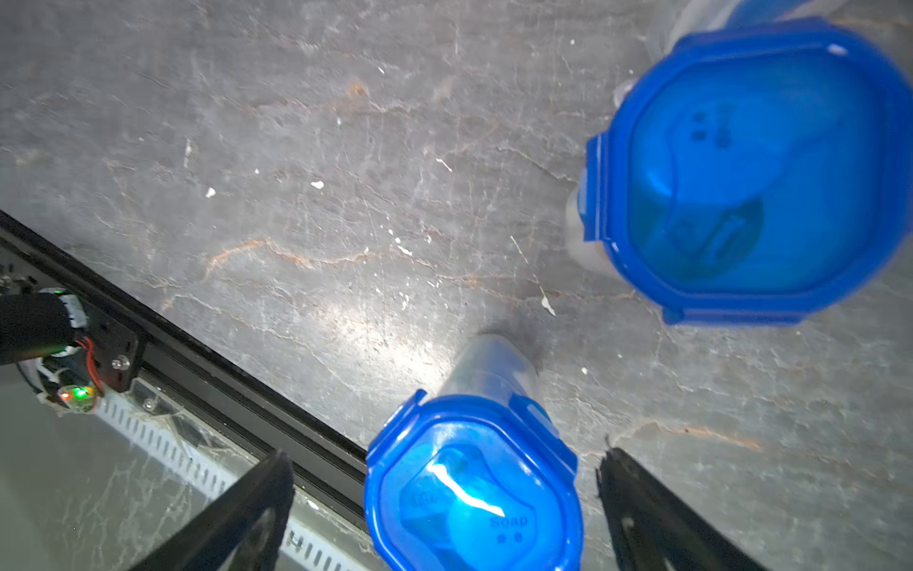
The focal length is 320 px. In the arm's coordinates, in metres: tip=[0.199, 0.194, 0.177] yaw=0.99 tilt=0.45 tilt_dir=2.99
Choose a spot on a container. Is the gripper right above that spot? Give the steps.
Container: pixel (471, 494)
Spot straight below the gripper: (461, 427)
Error right in the picture ~ 0.003 m
Error up in the picture ~ -0.023 m
Picture right, in the arm's axes = (cos(yaw), sin(yaw)) = (cos(0.99), sin(0.99)) = (0.549, 0.836)
Picture up, in the arm's axes = (-sin(yaw), cos(yaw)) = (-0.836, 0.549)
Move = error right * picture right + error up * picture up = 0.003 * (0.549, 0.836) + (-0.023) * (-0.836, 0.549) = (0.021, -0.010) m
Goal = tip + move = (0.199, 0.194) + (0.021, -0.010) = (0.220, 0.184) m
Distance to move = sqrt(0.021**2 + (-0.010)**2) = 0.023 m
Lined up (within 0.02 m)? 0.023 >= 0.02, so no
